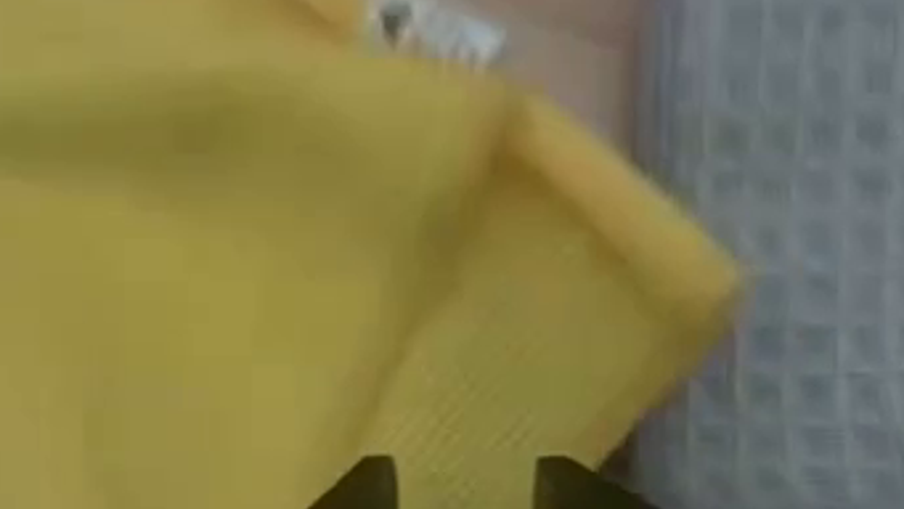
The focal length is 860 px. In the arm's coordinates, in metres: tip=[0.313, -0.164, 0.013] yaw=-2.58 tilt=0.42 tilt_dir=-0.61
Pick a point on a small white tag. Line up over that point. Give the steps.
Small white tag: pixel (433, 27)
Going straight down, the gripper lands at: (471, 468)
Error right in the picture ≈ -0.006 m
Error up in the picture ≈ 0.068 m
Picture right, in the arm's axes = (cos(yaw), sin(yaw)) = (cos(-2.58), sin(-2.58)) = (-0.846, -0.533)
Picture up, in the arm's axes = (-sin(yaw), cos(yaw)) = (0.533, -0.846)
Move = error right × picture right + error up × picture up = -0.006 × (-0.846, -0.533) + 0.068 × (0.533, -0.846) = (0.041, -0.054) m
Goal = tip + move = (0.313, -0.164) + (0.041, -0.054) = (0.354, -0.218) m
Length of the move = √(0.041² + (-0.054)²) = 0.068 m
Lined up already (within 0.02 m)? 0.068 ≥ 0.02, so no
